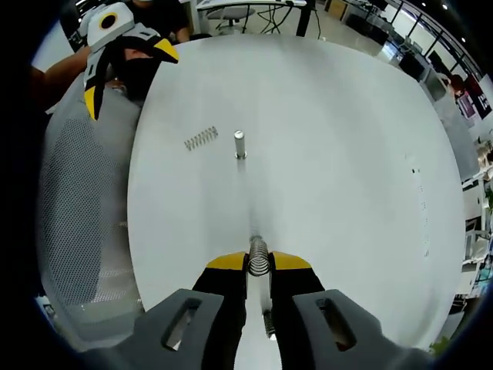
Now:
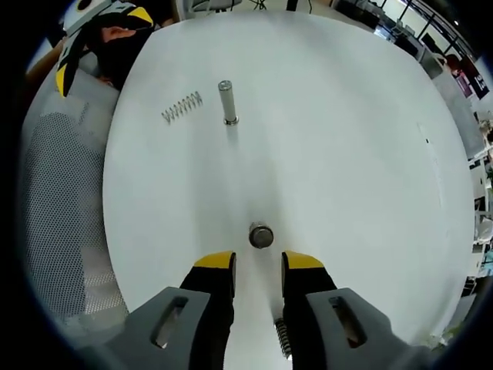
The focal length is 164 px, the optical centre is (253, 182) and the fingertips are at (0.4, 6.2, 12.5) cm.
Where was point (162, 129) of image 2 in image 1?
[182, 156]
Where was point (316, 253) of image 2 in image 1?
[303, 255]
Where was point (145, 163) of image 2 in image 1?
[169, 184]
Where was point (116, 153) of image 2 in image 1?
[140, 171]
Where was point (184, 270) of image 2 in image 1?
[197, 271]
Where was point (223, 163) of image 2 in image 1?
[233, 189]
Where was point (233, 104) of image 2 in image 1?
[243, 146]
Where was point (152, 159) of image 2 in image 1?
[175, 181]
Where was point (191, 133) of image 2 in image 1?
[208, 163]
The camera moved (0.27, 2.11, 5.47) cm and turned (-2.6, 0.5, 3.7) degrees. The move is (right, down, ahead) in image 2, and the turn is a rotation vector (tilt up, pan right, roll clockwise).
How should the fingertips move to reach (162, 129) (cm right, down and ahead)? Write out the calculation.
Same point in image 1: (182, 156)
Lens distortion: too large to triangulate
Estimated depth ~ 17.0 cm
Right of the camera ~ -11.0 cm
Down from the camera ~ -6.4 cm
From the fingertips = (right, down, depth) - fingertips = (-11.0, -6.4, 17.0) - (0.4, 6.2, 12.5) = (-11.4, -12.6, 4.5) cm
Between the fingers? no
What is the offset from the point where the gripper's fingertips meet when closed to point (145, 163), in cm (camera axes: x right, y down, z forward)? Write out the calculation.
Same point in image 1: (169, 184)
Lens distortion: too large to triangulate
Estimated depth ~ 16.1 cm
Right of the camera ~ -12.5 cm
Down from the camera ~ -2.2 cm
From the fingertips = (right, down, depth) - fingertips = (-12.5, -2.2, 16.1) - (0.4, 6.2, 12.5) = (-12.9, -8.4, 3.6) cm
Between the fingers? no
